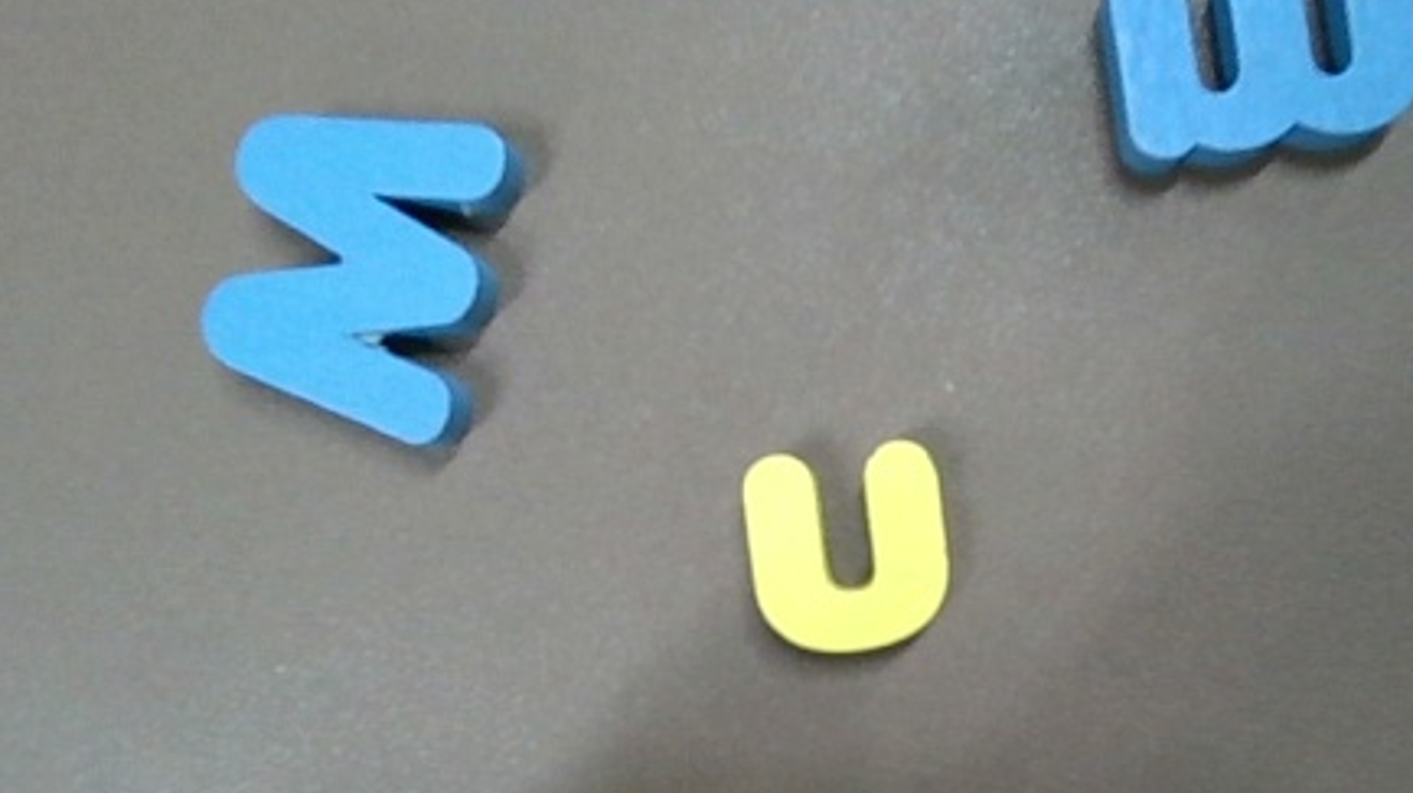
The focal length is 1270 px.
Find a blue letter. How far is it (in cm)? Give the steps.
Location: (305, 331)
Edges: (326, 408), (390, 121)
Size in the image = sqrt((390 - 326)^2 + (408 - 121)^2) = 294 px
Real size: about 3.5 cm
Distance = focal length * real size / size in the image = 1270 * 3.5 / 294 = 15.1 cm
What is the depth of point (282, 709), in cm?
15.8
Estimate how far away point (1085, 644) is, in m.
0.158
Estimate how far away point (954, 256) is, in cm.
15.7
